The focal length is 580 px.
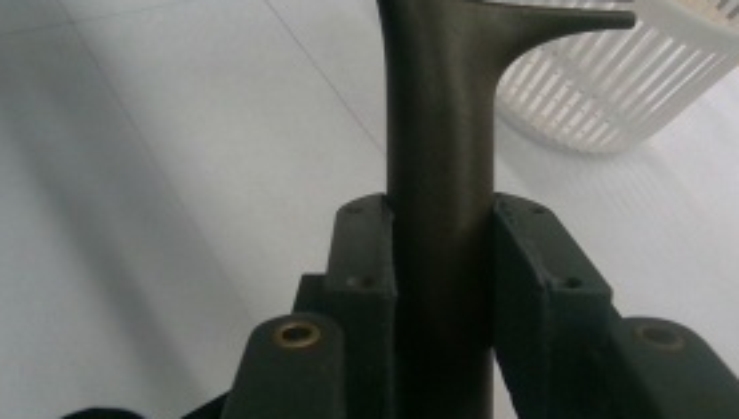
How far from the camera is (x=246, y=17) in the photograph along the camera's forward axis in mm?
292

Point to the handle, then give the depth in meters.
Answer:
[436,257], 0.087 meters

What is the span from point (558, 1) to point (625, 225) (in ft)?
0.74

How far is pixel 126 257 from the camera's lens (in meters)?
0.21

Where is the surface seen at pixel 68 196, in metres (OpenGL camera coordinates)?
(-0.110, 0.005, -0.215)

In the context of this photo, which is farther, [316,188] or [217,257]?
[316,188]

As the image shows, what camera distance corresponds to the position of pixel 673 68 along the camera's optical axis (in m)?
0.25

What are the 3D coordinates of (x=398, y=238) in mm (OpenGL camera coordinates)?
(5, -4, -89)

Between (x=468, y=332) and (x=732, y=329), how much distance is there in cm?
24.4

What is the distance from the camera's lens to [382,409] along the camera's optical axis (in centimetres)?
7.3

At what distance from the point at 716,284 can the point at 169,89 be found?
10.89 inches

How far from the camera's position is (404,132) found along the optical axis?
0.290 feet

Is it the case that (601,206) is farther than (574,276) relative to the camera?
Yes

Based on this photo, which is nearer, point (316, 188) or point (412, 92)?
point (412, 92)

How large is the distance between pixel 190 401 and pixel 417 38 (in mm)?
149

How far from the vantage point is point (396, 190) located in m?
0.09

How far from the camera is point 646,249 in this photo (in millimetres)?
283

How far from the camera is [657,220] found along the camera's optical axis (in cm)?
29.7
